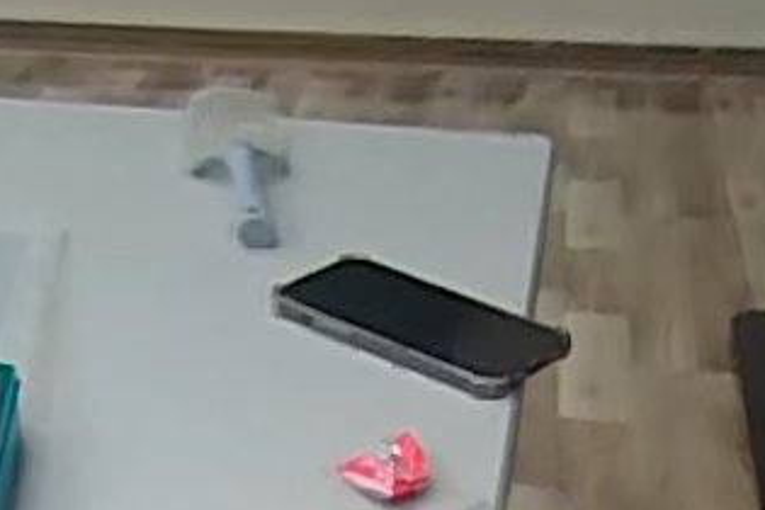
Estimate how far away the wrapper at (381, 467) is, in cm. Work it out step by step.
Opposite edges: (347, 485), (425, 447)
Actual span ~ 4.0 cm
Span in pixels = sqrt((425 - 347)**2 + (485 - 447)**2) = 87 px
Focal length ~ 1420 px
Depth = focal length * actual span / span in pixels = 1420 * 4.0 / 87 = 65.3 cm
